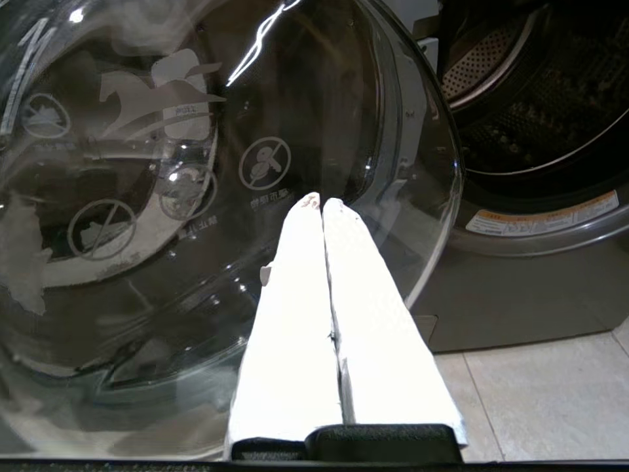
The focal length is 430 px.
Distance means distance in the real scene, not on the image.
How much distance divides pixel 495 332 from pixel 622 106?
1.450 ft

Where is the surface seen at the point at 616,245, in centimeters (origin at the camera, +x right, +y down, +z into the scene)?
(49.1, 1.6, 73.1)

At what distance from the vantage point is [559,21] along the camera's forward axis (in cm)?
97.7

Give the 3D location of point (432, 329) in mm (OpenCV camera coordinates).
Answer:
(217, 174, 814)

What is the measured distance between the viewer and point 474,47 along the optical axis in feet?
3.41

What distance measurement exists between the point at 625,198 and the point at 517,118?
0.38 m

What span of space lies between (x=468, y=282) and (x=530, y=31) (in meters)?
0.67

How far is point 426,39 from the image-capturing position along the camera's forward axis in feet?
1.33

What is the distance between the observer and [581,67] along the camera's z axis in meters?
0.92

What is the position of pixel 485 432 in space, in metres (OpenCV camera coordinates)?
(0.303, 0.349, 0.777)

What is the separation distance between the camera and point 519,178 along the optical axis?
0.73 meters

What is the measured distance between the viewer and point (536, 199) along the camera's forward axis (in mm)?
688

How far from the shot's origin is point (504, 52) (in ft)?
3.46

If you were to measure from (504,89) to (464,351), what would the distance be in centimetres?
63.1

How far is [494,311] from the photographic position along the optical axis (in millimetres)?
802

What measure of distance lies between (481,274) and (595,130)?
12.35 inches

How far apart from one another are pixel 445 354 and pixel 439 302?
0.610 feet

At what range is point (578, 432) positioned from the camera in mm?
783
